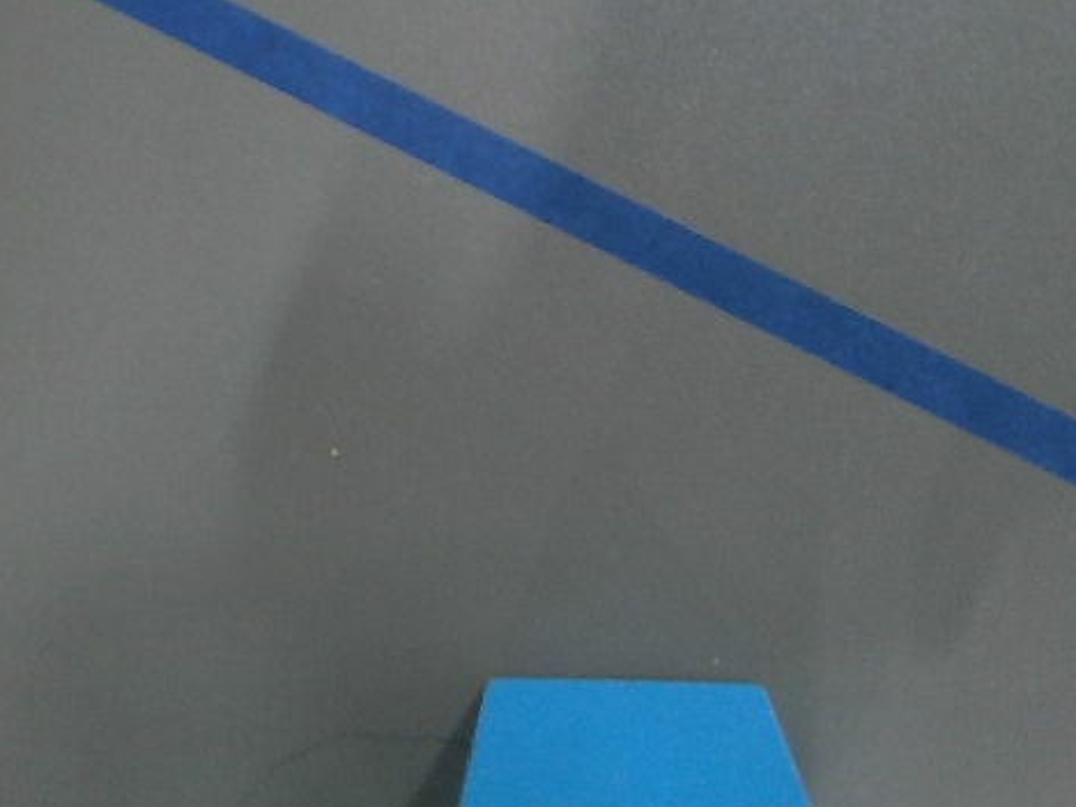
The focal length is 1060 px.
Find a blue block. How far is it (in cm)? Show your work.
Pixel: (585, 766)
Opposite edges: (470, 767), (794, 767)
Size in pixels = 794 - 470 = 324 px
Real size ≈ 4.7 cm
Depth = focal length * real size / size in pixels = 1060 * 4.7 / 324 = 15.4 cm
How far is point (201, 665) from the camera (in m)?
0.189
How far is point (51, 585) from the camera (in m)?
0.189
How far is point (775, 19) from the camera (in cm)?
18.1
